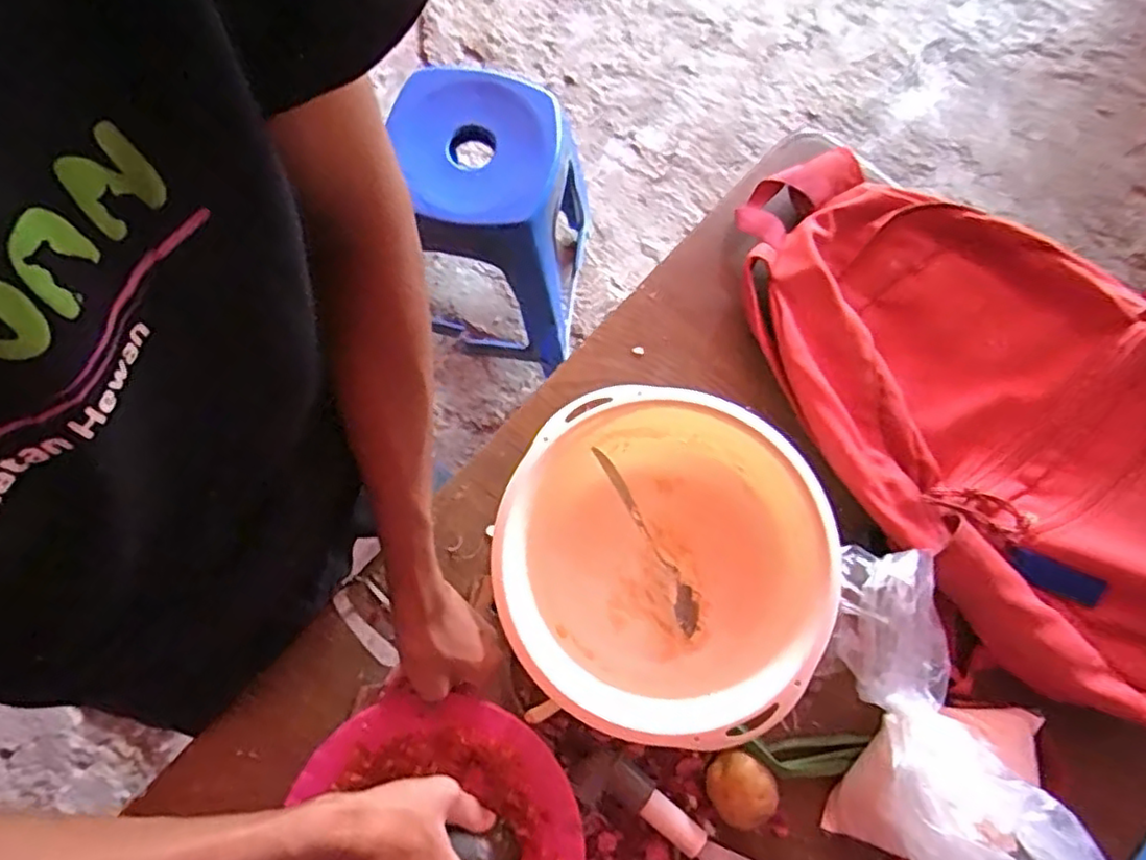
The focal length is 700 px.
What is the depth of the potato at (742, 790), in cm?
53.5
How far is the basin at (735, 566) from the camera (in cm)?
54.8
